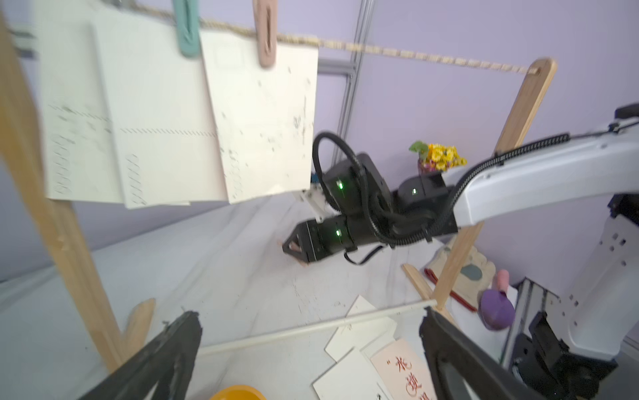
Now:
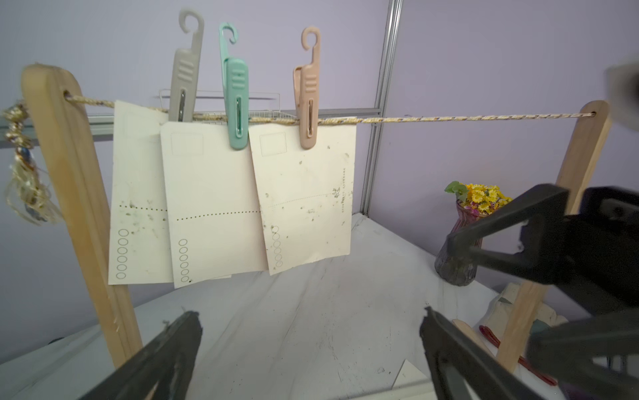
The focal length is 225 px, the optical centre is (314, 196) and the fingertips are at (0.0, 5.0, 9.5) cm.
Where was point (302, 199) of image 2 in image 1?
[261, 126]
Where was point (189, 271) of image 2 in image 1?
[142, 192]
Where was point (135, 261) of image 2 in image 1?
[78, 175]
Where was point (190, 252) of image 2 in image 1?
[142, 171]
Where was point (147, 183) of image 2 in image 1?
[83, 83]
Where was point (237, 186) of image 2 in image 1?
[190, 102]
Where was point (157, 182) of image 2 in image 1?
[95, 84]
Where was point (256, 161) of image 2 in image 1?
[210, 73]
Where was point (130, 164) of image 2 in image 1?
[59, 56]
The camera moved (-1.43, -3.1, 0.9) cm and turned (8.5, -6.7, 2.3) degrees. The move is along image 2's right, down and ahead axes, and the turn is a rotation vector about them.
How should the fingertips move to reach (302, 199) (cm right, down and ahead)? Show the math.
Match in image 1: (261, 126)
Lens distortion: small, but non-square pixels can throw off triangulation
Estimated depth ≈ 21.1 cm
Right of the camera = (x - centre x) · depth / focal length = (302 - 314) · 21.1 / 225 = -1.1 cm
Down from the camera = (y - centre y) · depth / focal length = (199 - 196) · 21.1 / 225 = 0.3 cm
From the fingertips = (right, down, depth) - fingertips = (-1.1, 0.3, 21.1) - (0.0, 5.0, 9.5) = (-1.1, -4.7, 11.6) cm
Would the fingertips close on that exact spot? no
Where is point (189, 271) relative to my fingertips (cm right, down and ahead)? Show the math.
Match in image 1: (142, 192)
Lens distortion: small, but non-square pixels can throw off triangulation
Estimated depth ≈ 20.3 cm
Right of the camera ≈ -11.3 cm
Down from the camera ≈ 6.3 cm
From the fingertips = (right, down, depth) - fingertips = (-11.3, 6.3, 20.3) - (0.0, 5.0, 9.5) = (-11.3, 1.3, 10.8) cm
Would the fingertips close on that exact spot? no
